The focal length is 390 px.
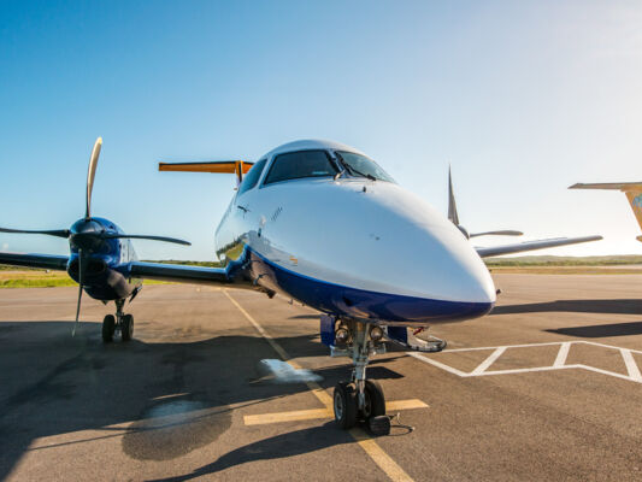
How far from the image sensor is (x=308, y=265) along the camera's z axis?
328cm

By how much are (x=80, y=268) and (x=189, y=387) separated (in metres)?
3.74

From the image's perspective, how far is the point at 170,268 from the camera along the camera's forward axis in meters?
8.54

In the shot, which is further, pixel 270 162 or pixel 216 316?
pixel 216 316

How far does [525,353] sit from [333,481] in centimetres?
579

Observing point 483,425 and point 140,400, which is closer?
point 483,425

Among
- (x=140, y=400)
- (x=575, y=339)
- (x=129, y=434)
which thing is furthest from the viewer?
(x=575, y=339)

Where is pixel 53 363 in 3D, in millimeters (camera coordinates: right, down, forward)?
(-4892, 2235, 7199)

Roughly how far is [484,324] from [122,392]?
9216 mm

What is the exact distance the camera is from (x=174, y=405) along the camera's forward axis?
15.5 feet

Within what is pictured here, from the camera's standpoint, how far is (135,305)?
18.4 metres

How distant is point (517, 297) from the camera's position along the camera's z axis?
784 inches

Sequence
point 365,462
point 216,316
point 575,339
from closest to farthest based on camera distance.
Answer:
point 365,462 → point 575,339 → point 216,316

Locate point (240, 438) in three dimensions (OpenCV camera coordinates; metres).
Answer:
(-0.76, 1.86, 3.72)

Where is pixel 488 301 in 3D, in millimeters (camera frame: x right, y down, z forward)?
(1163, 422, 2729)

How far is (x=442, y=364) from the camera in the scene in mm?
6611

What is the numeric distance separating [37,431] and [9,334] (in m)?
8.60

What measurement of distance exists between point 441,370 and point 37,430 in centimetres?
526

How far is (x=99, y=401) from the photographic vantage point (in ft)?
16.2

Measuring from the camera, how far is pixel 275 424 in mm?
4056

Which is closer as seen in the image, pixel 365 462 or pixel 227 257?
pixel 365 462

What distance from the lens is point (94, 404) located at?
483 centimetres

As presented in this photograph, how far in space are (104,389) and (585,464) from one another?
5.64m
